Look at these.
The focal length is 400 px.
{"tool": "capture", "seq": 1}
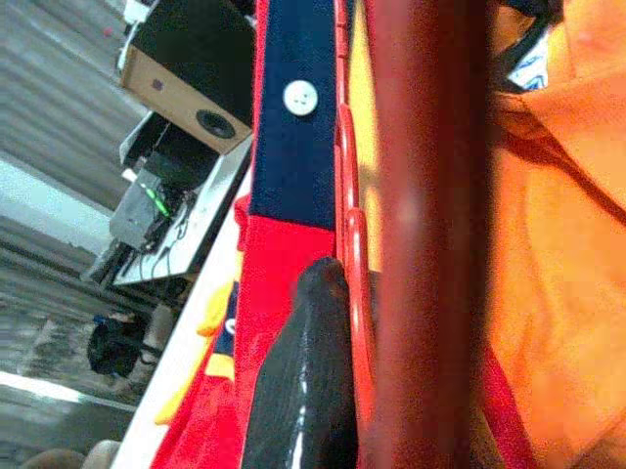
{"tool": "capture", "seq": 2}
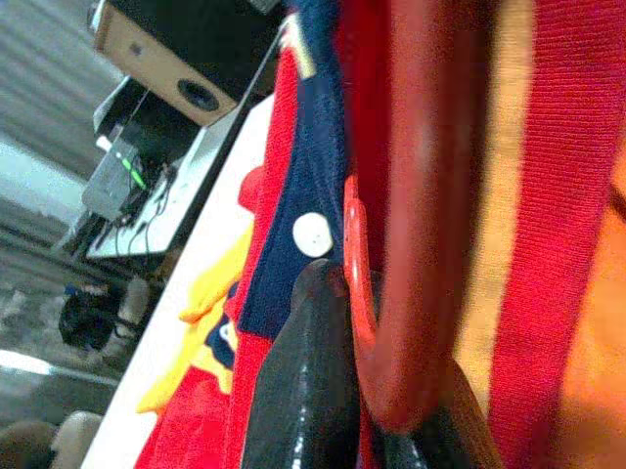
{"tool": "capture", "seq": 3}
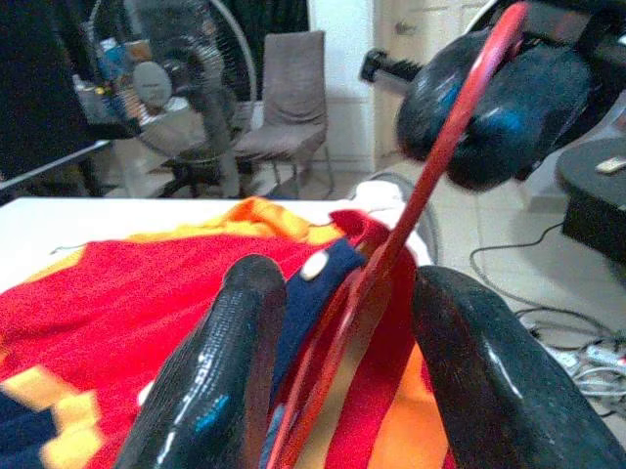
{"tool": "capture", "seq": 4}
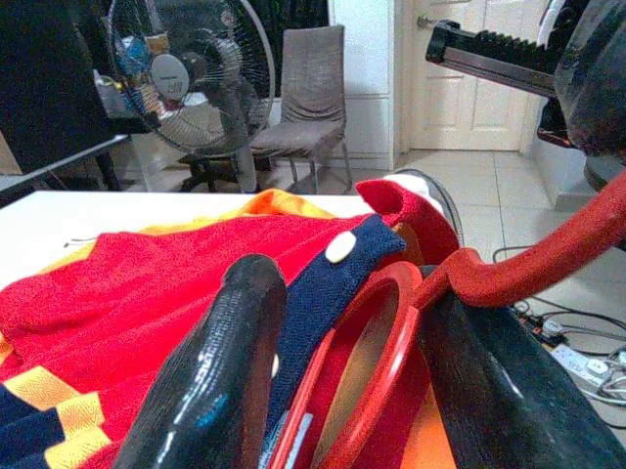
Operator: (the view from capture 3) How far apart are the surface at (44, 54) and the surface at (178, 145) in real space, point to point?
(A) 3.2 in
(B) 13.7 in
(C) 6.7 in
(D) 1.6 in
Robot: B
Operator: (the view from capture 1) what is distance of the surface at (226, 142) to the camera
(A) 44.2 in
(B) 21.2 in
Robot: A
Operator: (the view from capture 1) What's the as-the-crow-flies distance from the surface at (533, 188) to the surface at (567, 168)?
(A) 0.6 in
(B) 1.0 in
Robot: A
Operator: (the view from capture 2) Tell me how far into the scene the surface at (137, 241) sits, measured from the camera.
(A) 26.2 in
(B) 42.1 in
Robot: B
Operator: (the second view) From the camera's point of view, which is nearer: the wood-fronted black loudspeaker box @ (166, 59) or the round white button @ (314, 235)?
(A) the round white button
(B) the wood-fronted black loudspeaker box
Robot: A
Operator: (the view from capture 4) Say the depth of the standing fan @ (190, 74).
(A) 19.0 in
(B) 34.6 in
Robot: B
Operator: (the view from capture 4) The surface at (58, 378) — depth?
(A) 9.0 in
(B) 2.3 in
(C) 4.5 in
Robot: A
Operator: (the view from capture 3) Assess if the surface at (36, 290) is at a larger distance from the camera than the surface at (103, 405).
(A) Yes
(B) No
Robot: A
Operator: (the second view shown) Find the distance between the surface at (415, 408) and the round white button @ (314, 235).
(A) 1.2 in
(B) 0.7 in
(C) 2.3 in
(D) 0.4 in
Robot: C
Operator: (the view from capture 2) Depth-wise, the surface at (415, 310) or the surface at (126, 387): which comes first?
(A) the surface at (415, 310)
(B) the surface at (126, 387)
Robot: A
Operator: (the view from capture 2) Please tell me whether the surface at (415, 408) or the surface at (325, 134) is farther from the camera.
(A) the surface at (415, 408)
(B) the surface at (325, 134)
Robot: B
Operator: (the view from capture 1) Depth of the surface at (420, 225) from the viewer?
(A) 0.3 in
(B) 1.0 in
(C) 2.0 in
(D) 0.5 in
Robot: C
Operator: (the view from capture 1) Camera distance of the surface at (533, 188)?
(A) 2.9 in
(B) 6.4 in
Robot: B
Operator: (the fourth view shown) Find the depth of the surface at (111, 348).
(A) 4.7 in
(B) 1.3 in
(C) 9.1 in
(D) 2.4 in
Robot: C
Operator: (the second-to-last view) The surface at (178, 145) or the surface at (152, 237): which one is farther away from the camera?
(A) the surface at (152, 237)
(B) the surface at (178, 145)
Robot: B
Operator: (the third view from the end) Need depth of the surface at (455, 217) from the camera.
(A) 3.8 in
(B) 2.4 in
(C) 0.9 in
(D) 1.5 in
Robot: B
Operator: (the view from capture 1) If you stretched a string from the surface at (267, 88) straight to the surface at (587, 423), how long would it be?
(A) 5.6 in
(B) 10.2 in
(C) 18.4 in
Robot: A
